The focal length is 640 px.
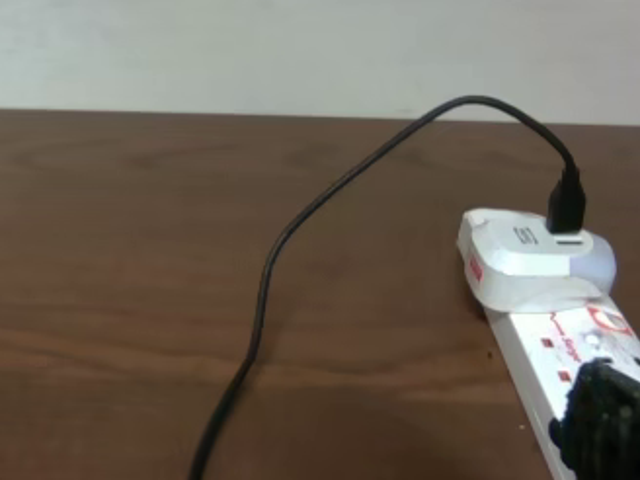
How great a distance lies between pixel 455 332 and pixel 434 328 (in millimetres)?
11

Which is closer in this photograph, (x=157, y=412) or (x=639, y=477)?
(x=639, y=477)

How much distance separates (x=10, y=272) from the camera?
37.9 centimetres

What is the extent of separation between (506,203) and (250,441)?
0.277 metres

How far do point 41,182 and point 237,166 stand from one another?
0.156 meters

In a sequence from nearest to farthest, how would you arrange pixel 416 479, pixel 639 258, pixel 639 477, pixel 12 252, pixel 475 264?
pixel 639 477 < pixel 416 479 < pixel 475 264 < pixel 12 252 < pixel 639 258

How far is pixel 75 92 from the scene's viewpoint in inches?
22.65

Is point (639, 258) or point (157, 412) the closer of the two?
point (157, 412)

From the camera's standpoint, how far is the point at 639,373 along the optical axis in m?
0.320

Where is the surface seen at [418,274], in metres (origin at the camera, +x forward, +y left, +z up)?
(0.406, -0.059, -0.021)

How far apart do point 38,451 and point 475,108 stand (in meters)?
0.469

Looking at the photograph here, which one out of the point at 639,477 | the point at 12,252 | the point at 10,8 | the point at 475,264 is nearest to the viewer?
the point at 639,477

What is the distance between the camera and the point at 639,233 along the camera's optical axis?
0.464 meters

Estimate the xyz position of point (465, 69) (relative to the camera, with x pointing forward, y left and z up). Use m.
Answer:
(0.572, -0.125, 0.150)

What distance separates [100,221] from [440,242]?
0.768 feet

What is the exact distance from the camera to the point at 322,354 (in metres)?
0.343

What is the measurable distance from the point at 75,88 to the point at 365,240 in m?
0.331

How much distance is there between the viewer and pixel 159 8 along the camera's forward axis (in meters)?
0.535

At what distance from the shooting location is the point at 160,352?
334 mm

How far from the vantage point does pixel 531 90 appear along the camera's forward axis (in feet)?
1.918

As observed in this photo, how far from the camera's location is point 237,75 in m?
0.570

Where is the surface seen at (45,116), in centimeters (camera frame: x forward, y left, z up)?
(57.3, 26.3, 11.9)

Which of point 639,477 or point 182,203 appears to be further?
point 182,203
